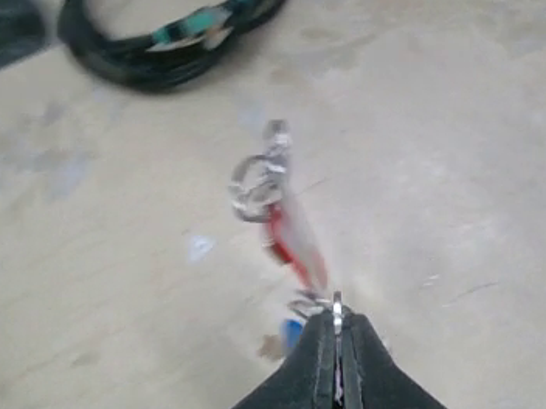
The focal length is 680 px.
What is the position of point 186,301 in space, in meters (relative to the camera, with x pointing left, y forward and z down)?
(0.047, 0.390, 0.055)

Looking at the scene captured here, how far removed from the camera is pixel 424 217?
37.6 cm

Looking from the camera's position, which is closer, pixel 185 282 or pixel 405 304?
pixel 405 304

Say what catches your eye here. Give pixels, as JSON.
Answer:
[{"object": "red tag", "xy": [295, 236]}]

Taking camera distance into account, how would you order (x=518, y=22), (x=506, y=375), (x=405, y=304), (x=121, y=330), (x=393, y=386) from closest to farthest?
1. (x=393, y=386)
2. (x=506, y=375)
3. (x=405, y=304)
4. (x=121, y=330)
5. (x=518, y=22)

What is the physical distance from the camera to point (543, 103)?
389 millimetres

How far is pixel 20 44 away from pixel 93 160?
1.024 ft

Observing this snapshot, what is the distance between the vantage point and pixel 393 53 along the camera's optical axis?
1.416ft

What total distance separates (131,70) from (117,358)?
0.19 metres

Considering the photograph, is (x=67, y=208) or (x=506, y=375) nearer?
(x=506, y=375)

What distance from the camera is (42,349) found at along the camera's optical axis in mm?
399

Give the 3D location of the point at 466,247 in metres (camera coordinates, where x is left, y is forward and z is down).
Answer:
(-0.107, 0.362, 0.024)

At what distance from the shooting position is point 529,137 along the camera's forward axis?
15.03 inches

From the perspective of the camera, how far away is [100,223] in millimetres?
427

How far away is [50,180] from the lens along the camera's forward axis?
0.45m

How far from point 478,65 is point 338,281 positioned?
0.17m

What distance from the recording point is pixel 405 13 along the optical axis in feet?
1.45

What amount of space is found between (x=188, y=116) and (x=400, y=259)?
17.2cm
